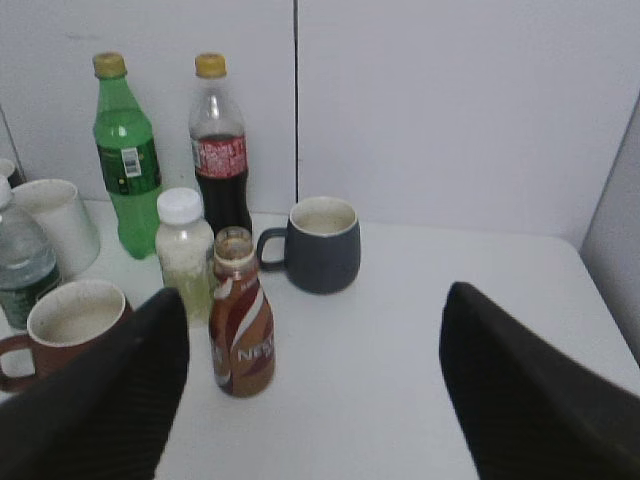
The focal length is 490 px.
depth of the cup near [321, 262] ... 525 mm
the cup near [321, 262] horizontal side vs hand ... right
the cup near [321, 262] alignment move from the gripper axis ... 10 mm right, then 184 mm down
